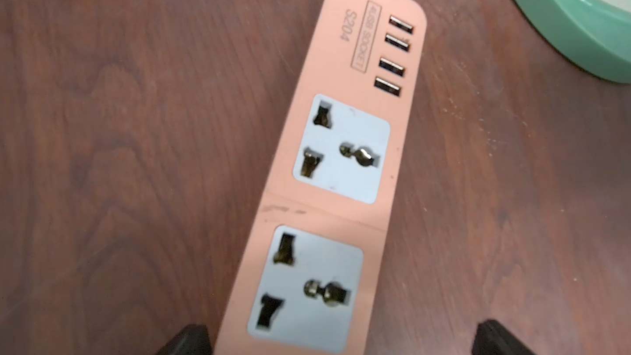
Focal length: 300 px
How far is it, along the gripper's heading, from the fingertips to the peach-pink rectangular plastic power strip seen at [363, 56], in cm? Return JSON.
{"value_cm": 6}

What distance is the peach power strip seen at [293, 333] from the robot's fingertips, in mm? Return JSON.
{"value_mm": 17}

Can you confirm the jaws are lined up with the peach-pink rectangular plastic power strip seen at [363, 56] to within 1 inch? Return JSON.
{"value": false}

